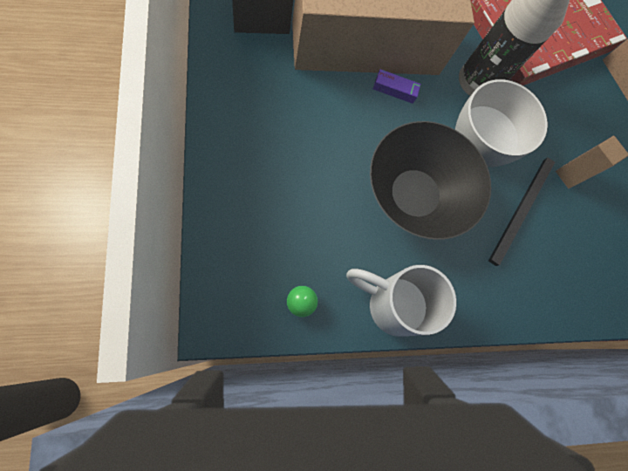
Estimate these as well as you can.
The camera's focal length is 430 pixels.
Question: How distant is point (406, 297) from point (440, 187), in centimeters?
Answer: 15.2

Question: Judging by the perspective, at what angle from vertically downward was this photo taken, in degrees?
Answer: 17

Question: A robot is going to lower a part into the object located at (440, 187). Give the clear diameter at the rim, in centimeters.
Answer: 14.4

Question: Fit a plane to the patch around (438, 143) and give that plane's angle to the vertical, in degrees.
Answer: 39

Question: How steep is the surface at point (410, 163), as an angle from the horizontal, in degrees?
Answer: 46

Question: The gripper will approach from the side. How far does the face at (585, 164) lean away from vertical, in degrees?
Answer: 0

